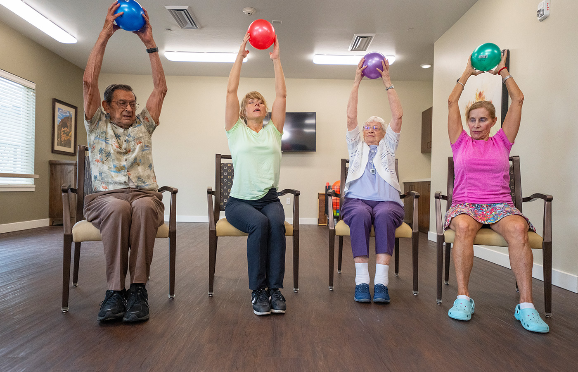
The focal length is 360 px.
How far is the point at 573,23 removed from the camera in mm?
2369

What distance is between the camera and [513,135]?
2012mm

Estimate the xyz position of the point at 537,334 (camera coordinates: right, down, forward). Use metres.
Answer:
(1.09, 0.65, 1.56)

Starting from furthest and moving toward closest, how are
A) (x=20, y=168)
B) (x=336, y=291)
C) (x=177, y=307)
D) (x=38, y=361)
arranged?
(x=20, y=168), (x=336, y=291), (x=177, y=307), (x=38, y=361)

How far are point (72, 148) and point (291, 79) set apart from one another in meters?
3.90

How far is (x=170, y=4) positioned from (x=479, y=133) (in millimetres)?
3421

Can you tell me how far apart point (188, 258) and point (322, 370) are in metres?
2.22

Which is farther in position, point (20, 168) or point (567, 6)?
point (20, 168)

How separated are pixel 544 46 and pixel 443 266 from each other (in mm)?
1832

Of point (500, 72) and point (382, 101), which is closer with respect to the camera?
point (500, 72)

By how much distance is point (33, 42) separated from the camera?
498cm

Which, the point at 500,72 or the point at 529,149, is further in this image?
the point at 529,149

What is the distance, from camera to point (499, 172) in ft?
6.54

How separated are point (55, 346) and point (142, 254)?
485 mm

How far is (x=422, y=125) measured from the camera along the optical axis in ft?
20.9

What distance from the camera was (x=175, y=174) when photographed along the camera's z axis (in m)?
6.53

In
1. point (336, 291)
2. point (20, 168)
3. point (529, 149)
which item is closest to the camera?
point (336, 291)

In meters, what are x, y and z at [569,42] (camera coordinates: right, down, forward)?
(1.89, -0.97, 2.41)

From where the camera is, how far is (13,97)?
185 inches

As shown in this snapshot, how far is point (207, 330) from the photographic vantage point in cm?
154

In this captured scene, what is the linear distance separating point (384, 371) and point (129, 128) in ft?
5.59

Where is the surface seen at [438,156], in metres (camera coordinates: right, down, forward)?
(1.88, -0.37, 4.48)

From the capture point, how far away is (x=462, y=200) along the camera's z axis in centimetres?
203
